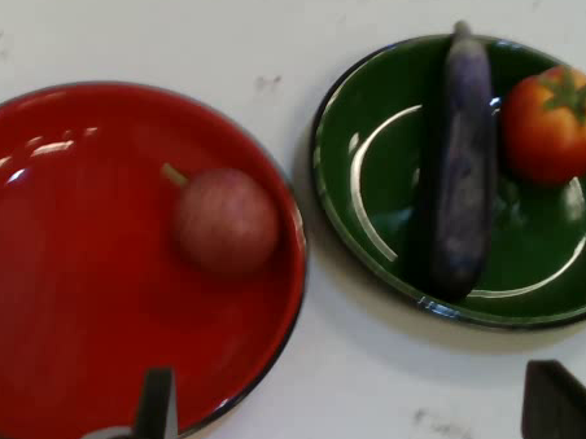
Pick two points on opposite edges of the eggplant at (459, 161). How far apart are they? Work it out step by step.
True size ≈ 3.6 cm
Edge pixels: (438, 159), (496, 165)
Apparent size = sqrt((496 - 438)^2 + (165 - 159)^2) = 58 px
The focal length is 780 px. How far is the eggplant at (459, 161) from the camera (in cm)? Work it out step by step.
Depth = focal length * true size / apparent size = 780 * 3.6 / 58 = 48.4 cm
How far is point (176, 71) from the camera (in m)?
0.57
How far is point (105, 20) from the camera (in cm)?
59.5
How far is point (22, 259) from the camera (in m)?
0.49
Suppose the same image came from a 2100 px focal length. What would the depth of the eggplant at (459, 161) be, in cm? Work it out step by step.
Depth = focal length * true size / apparent size = 2100 * 3.6 / 58 = 130.3 cm
